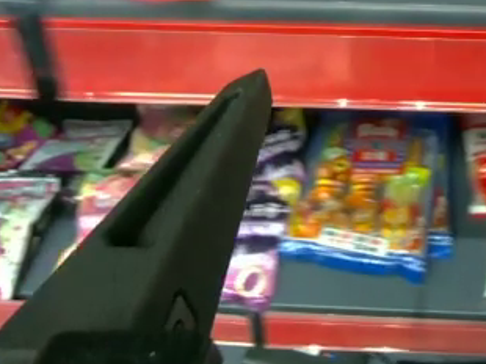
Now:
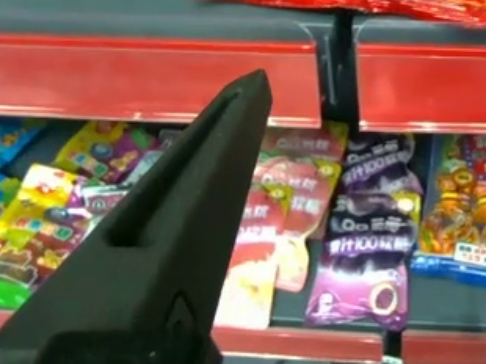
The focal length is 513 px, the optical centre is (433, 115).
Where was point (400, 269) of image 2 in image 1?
[271, 253]
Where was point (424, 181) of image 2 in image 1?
[306, 168]
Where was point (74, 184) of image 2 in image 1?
out of view
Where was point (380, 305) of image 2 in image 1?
[247, 287]
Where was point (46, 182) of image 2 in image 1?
out of view
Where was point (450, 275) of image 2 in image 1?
[314, 259]
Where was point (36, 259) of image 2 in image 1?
out of view
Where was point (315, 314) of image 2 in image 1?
hidden
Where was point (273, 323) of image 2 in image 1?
hidden
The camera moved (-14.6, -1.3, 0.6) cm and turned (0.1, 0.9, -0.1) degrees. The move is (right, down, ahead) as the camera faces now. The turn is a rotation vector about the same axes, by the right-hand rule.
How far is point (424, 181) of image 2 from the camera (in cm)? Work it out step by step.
In image 1: (306, 168)
Lens distortion: small
Without the rotation = (306, 168) rotated by (-0.1, -0.9, 0.1) degrees = (297, 169)
Disparity in x = 297 - 424 = -127 px
Pixels from centre = 297 - 433 = -136 px
Depth = (focal length * move right - pixels from centre * move ahead) / disparity = (513 * (-14.6) - (-136) * 0.6) / (-127) = (-7489.8 - (-81.6)) / (-127) = -7408.2 / (-127) = 58.3 cm
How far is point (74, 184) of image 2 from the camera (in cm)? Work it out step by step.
In image 1: out of view, so can't triangulate
Depth by eye ≈ 56.1 cm
